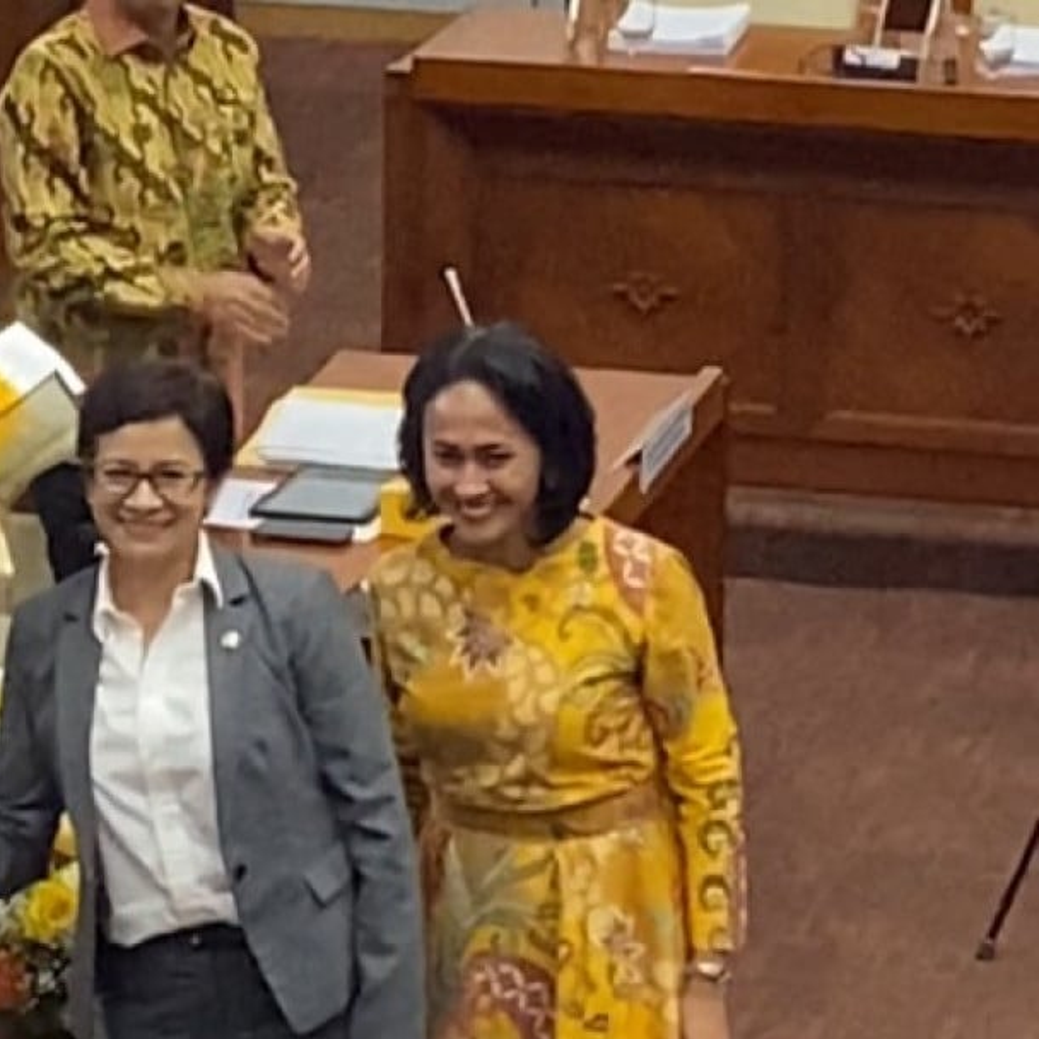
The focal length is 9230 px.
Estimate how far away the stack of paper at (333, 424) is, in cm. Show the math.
Edges: (247, 443), (398, 451)
Actual size ~ 21.5 cm
Apparent size = sqrt((398 - 247)**2 + (451 - 443)**2) = 151 px
Depth = focal length * actual size / apparent size = 9230 * 21.5 / 151 = 1314.2 cm
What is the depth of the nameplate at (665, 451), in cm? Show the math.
Edges: (694, 404), (637, 480)
Actual size ~ 13.7 cm
Apparent size = sqrt((694 - 637)**2 + (480 - 404)**2) = 95 px
Depth = focal length * actual size / apparent size = 9230 * 13.7 / 95 = 1331.1 cm
